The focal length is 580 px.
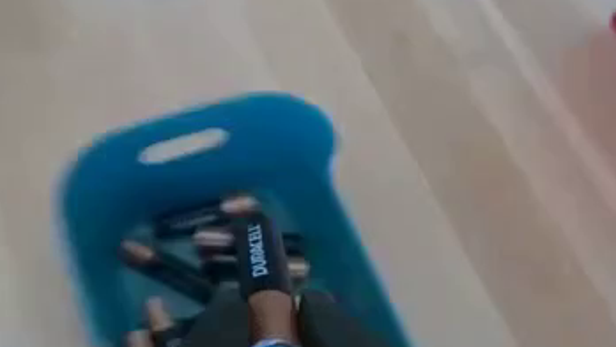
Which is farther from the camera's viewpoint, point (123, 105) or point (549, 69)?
point (549, 69)

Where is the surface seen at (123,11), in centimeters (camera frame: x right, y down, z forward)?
(-9.8, -8.5, 30.1)

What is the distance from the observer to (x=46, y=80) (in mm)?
272

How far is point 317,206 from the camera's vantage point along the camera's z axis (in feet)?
0.78

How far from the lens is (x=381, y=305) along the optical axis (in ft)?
0.71

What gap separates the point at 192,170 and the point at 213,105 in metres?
0.03

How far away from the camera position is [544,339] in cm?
26.3

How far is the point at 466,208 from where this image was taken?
0.29 meters

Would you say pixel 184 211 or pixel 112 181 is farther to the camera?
pixel 184 211

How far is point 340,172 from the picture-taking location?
0.28 m

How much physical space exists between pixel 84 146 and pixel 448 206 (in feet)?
0.57

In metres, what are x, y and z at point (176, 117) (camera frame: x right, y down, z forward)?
(-0.047, -0.020, 0.204)

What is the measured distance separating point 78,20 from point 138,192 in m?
0.12

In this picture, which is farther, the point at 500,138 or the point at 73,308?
the point at 500,138

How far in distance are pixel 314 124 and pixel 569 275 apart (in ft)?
0.48

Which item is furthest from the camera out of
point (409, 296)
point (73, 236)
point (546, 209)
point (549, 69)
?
point (549, 69)

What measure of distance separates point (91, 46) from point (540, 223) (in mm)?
236

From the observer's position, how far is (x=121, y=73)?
283 millimetres

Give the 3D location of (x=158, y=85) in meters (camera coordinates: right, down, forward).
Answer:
(-0.074, -0.043, 0.284)

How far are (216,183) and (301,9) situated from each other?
0.13 metres

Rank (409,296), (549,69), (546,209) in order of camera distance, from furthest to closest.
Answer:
(549,69)
(546,209)
(409,296)

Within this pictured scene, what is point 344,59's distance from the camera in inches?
12.42

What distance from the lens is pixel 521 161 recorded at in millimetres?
306
